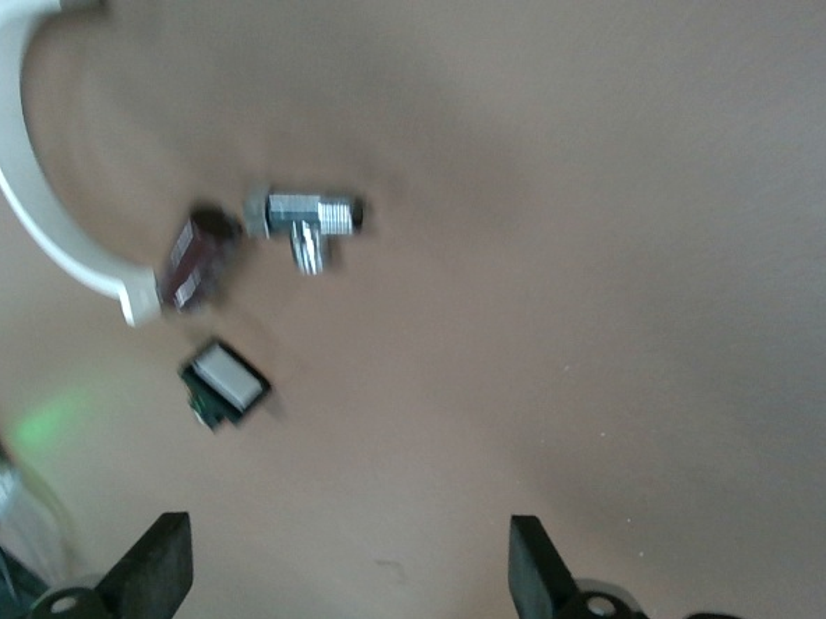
Q1. Suppose the image is mirrored top-to-bottom; is the metal fitting at (x=303, y=222) then positioned lower in it than the black switch at (x=228, y=384)?
A1. Yes.

Q2. If a horizontal line sweeps down the photo from its top edge, which would it touch first, the metal fitting at (x=303, y=222) or the black switch at (x=228, y=384)?
A2. The metal fitting.

Q3. Is the pixel column number of the black switch at (x=228, y=384) lower than that of the image's centre column?
A3. Yes.

